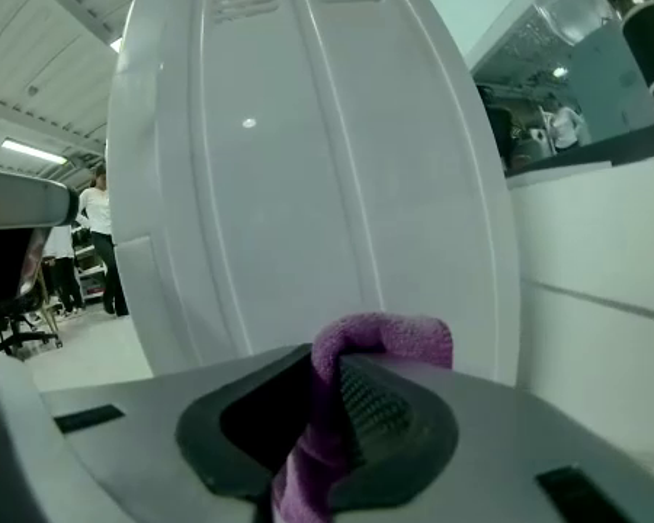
Q1. is the purple cloth @ (326, 362) further away than 4.7 cm from cam
A1. yes

Q2. Estimate the camera's range to point (225, 220).
A2. 11.5 cm

Q3. What is the depth value of point (194, 289)?
A3. 11.9 cm

